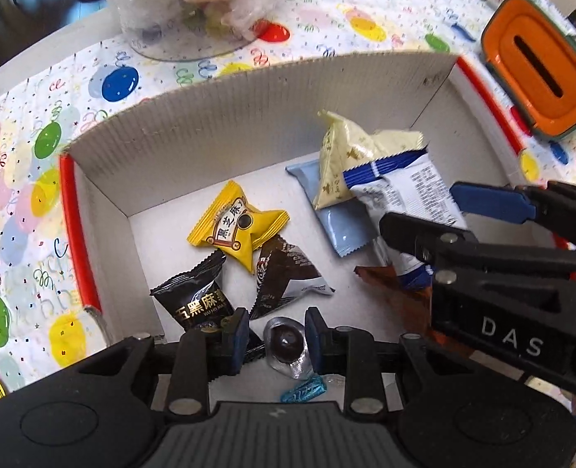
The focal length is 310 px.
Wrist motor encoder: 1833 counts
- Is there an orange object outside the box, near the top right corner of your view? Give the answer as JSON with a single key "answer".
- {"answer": "yes"}
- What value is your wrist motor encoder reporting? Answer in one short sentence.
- The wrist motor encoder reads 1833 counts.
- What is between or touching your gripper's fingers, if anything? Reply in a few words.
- A small clear-and-dark wrapped item
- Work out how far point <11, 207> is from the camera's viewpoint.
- roughly 21.6 centimeters
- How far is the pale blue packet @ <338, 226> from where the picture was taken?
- roughly 21.9 centimeters
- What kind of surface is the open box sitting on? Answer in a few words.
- A colourful patterned tablecloth
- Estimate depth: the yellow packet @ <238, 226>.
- roughly 21.0 centimeters
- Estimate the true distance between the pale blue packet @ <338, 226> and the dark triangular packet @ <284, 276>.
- roughly 5.7 centimeters
